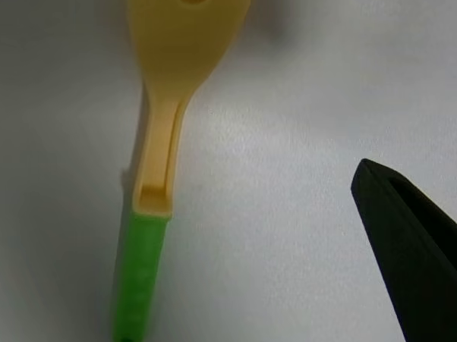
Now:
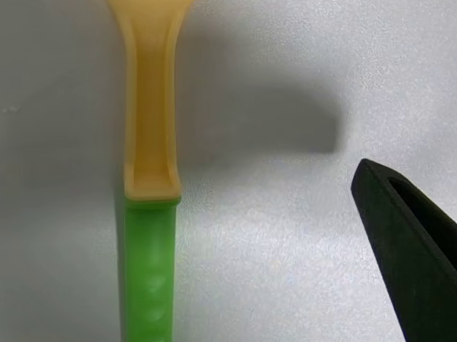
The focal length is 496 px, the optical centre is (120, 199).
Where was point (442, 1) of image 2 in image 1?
[384, 110]
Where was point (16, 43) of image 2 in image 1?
[68, 93]
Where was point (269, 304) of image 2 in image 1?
[226, 308]
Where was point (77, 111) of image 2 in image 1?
[105, 147]
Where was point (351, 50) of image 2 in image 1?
[313, 134]
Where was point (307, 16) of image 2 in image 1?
[284, 106]
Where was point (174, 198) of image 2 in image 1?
[167, 217]
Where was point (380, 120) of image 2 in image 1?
[329, 186]
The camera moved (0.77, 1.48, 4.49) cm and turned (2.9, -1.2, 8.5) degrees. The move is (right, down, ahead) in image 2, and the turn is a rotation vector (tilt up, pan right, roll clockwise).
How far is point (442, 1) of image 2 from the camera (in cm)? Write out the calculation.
Match in image 1: (384, 110)
Lens distortion: small
Without the rotation = (384, 110) rotated by (-2.9, 1.2, -8.5) degrees = (380, 96)
Disparity in y = 96 − 1 = 95 px
Pixels from centre = 96 − 199 = -103 px
Depth = (focal length × move down − pixels from centre × move ahead) / disparity = (496 × 1.48 − (-103) × 4.49) / 95 = (734.08 − (-462.47)) / 95 = 1196.55 / 95 = 12.6 cm
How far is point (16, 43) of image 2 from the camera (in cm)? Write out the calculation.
Match in image 1: (68, 93)
Lens distortion: small
Without the rotation = (68, 93) rotated by (-2.9, 1.2, -8.5) degrees = (66, 127)
Disparity in y = 127 − 43 = 84 px
Pixels from centre = 127 − 199 = -72 px
Depth = (focal length × move down − pixels from centre × move ahead) / disparity = (496 × 1.48 − (-72) × 4.49) / 84 = (734.08 − (-323.28)) / 84 = 1057.36 / 84 = 12.6 cm
